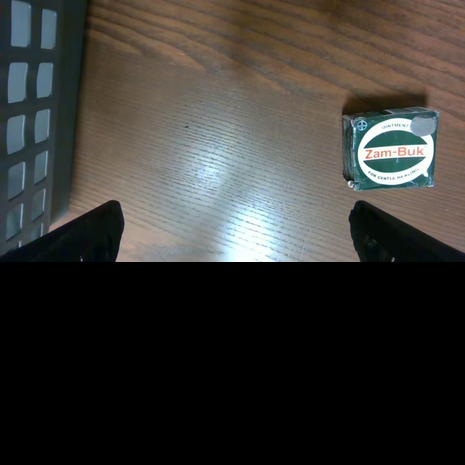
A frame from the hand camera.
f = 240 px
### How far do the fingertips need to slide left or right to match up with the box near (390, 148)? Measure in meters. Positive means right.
+0.124

